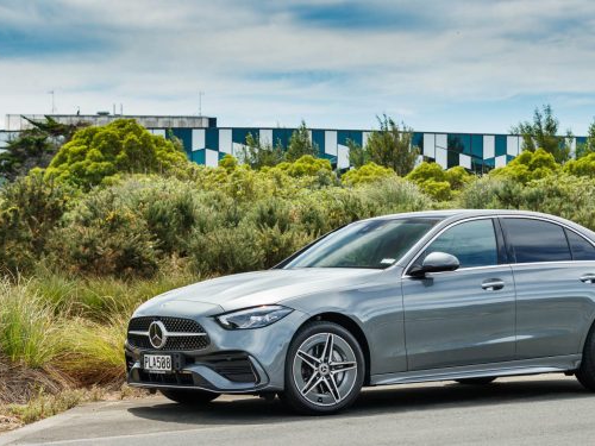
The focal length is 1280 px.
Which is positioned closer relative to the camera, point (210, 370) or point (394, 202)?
point (210, 370)

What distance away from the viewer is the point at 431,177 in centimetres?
5530

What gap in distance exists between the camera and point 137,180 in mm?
27585

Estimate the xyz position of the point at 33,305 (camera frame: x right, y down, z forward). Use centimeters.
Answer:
(-259, 81, 1257)

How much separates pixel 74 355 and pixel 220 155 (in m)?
67.7

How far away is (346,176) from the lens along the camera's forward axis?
52746 mm

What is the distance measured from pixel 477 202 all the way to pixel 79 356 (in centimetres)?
1550

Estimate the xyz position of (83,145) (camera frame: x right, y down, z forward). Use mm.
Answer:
(-8092, -2930, 48484)

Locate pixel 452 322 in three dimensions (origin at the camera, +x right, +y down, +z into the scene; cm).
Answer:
(126, 81, 1040)

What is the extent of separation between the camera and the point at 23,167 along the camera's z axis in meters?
69.7

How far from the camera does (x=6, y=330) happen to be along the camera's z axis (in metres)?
11.9

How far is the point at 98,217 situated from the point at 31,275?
278cm

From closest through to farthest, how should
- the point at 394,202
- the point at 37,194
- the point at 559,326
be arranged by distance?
the point at 559,326
the point at 37,194
the point at 394,202

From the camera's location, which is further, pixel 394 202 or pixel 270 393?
pixel 394 202

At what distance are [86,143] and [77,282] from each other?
33.7 metres

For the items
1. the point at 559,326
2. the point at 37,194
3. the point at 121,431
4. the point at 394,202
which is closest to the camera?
the point at 121,431

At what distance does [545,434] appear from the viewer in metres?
8.79

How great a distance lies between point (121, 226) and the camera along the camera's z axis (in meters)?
19.1

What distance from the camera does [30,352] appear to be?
1199cm

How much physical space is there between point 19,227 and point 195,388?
1035cm

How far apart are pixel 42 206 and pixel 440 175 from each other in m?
37.6

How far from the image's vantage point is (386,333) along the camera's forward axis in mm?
9999

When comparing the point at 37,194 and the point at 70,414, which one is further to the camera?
the point at 37,194
